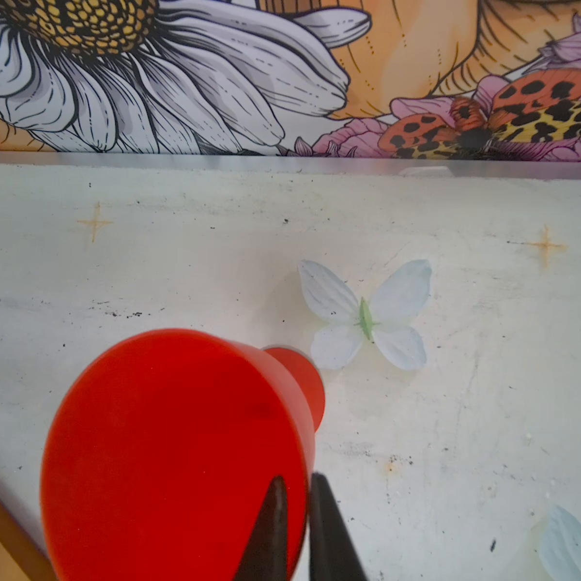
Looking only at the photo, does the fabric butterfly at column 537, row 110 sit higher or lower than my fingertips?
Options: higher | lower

higher

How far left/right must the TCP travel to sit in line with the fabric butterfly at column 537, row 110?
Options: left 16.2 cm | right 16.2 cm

right 16.2 cm

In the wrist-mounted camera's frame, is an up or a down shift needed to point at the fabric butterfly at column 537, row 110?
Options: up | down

up

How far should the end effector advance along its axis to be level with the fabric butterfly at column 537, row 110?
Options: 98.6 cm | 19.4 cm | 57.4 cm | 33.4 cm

19.4 cm

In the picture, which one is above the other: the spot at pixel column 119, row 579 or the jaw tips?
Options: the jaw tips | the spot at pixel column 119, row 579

the jaw tips

